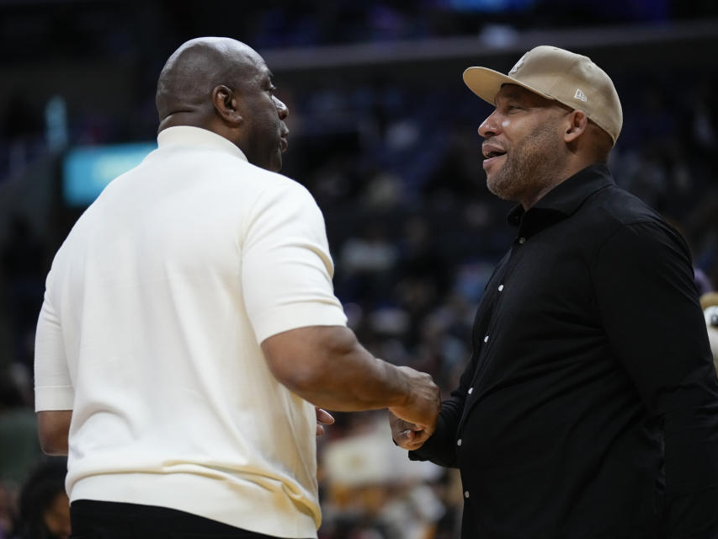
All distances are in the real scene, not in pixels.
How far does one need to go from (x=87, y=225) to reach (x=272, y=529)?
883 mm

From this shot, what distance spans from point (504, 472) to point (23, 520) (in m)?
2.97

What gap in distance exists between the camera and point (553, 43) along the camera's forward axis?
33.9 meters

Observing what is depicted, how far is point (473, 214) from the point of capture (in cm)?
2274

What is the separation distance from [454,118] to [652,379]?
26240mm

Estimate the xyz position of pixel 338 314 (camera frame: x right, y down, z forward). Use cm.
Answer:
(-4, 9, 425)

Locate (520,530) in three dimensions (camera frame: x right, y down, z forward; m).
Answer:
(0.36, 0.59, 4.91)

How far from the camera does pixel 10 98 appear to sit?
36.4 metres

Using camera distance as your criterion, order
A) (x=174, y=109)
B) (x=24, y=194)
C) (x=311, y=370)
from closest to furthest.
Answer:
(x=311, y=370), (x=174, y=109), (x=24, y=194)

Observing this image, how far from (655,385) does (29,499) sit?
128 inches

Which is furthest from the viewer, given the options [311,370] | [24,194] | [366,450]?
[24,194]

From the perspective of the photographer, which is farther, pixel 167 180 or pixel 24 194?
pixel 24 194

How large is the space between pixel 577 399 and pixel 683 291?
356 millimetres

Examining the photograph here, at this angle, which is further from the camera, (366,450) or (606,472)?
(366,450)

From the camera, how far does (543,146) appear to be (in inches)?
219

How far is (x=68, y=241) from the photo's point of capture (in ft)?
15.8

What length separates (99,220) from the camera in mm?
4659

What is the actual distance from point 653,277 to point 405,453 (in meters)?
9.13

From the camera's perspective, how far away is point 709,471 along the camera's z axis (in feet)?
15.0

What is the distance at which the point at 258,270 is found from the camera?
4195 mm

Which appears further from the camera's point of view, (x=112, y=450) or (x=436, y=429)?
(x=436, y=429)

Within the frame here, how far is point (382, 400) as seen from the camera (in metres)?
4.52

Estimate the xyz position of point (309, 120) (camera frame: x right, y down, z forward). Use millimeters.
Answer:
(-663, -1994, 29093)
